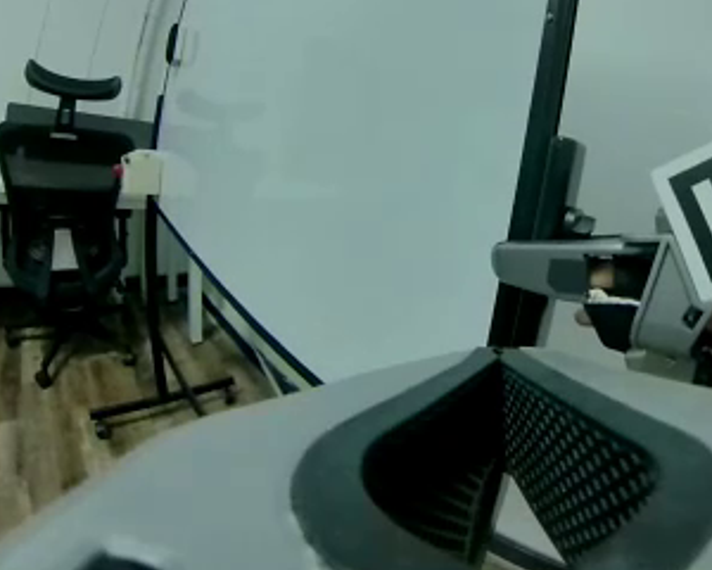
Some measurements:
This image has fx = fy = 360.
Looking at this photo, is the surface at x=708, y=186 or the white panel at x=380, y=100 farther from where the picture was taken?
The white panel at x=380, y=100

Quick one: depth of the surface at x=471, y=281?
~265 mm

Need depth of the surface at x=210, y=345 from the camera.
~1966 mm

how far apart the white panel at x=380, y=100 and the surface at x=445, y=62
~80 mm

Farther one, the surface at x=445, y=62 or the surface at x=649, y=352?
The surface at x=445, y=62

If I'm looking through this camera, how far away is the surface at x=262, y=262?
~540 mm

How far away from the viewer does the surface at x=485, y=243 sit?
~249 mm

